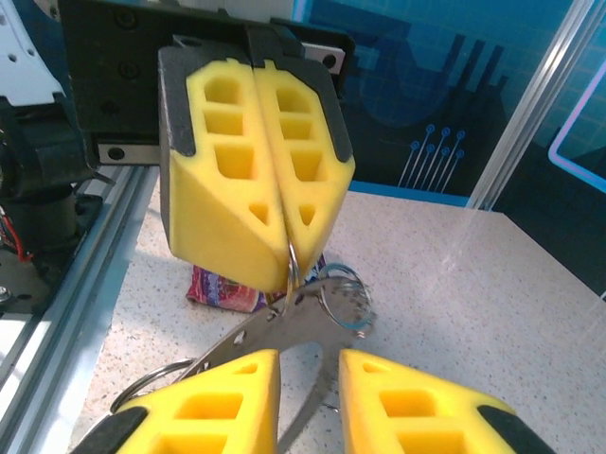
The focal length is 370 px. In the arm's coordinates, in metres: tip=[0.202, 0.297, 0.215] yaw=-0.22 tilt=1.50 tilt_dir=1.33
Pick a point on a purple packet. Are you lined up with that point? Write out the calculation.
Purple packet: at (220, 287)
Where the gripper would land, going straight down: below the image
Offset right in the image: about -0.045 m
Offset up in the image: about 0.237 m
Image right, in the arm's axes = (cos(yaw), sin(yaw)) = (cos(-0.22), sin(-0.22)) = (0.976, -0.218)
Image up, in the arm's axes = (-sin(yaw), cos(yaw)) = (0.218, 0.976)
Move = offset right * image right + offset up * image up = -0.045 * (0.976, -0.218) + 0.237 * (0.218, 0.976) = (0.008, 0.241) m
New position = tip + move = (0.202, 0.297) + (0.008, 0.241) = (0.210, 0.538) m
Distance to move = sqrt(0.008^2 + 0.241^2) = 0.241 m
Lined up (within 0.02 m)? 0.241 >= 0.02, so no
